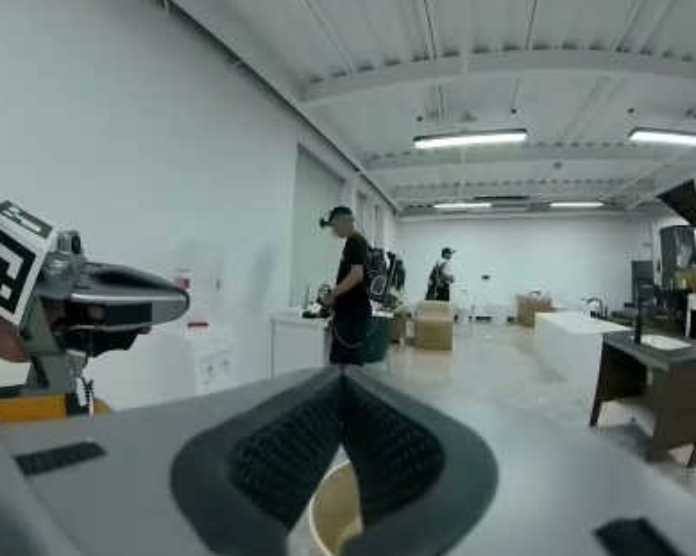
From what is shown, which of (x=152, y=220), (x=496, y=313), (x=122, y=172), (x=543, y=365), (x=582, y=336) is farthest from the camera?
(x=496, y=313)

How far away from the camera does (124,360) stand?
46.57 inches

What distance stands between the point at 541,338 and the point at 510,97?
3370 mm

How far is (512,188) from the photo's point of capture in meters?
4.841

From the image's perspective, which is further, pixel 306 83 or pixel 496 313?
pixel 496 313

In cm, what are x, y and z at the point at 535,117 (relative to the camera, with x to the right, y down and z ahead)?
(223.6, -180.3, 245.4)

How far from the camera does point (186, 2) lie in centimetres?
98.8

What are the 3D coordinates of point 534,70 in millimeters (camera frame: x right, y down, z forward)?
(1479, -1549, 1485)

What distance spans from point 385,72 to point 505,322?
6235 millimetres

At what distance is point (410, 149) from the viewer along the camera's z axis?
144.69 inches

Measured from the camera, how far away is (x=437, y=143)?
2661mm

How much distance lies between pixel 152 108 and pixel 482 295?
655.5 centimetres

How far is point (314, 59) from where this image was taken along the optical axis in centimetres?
186.9

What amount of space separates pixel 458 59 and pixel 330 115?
5.205ft

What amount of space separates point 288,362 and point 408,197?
432.1cm

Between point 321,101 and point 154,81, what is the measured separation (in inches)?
57.81

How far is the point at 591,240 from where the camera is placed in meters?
4.955

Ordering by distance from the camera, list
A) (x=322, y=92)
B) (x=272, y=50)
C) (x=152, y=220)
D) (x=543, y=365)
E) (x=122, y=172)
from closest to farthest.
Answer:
(x=122, y=172)
(x=152, y=220)
(x=272, y=50)
(x=322, y=92)
(x=543, y=365)

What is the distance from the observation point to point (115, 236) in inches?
43.84

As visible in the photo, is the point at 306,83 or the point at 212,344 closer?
the point at 212,344

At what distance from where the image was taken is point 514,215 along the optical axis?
18.002ft

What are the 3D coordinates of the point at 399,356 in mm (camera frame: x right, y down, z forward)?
(765, 1177, 3989)

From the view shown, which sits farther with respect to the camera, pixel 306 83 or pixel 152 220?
pixel 306 83
